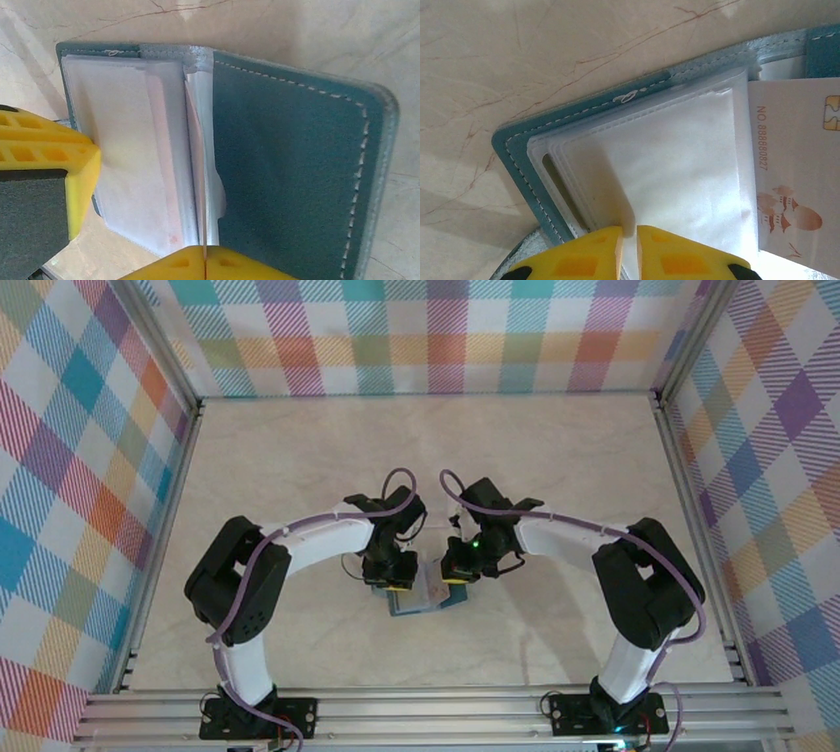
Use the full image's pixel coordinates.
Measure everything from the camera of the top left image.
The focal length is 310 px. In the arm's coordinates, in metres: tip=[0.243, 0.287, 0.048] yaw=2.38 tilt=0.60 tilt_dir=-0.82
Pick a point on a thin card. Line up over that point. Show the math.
Thin card: pixel (205, 223)
Spot straight below the gripper: (250, 212)
Offset right in the image ≈ -0.019 m
Offset up in the image ≈ -0.011 m
Image right, in the arm's axes = (cos(yaw), sin(yaw)) = (cos(2.38), sin(2.38)) = (-0.724, 0.690)
Image up, in the arm's axes = (-sin(yaw), cos(yaw)) = (-0.690, -0.724)
Move = offset right × image right + offset up × image up = -0.019 × (-0.724, 0.690) + (-0.011) × (-0.690, -0.724) = (0.021, -0.005) m
New position = tip + move = (0.243, 0.287) + (0.021, -0.005) = (0.264, 0.282) m
Distance to move = √(0.021² + (-0.005)²) = 0.022 m
Lined up to begin with (within 0.02 m)? 0.022 ≥ 0.02, so no
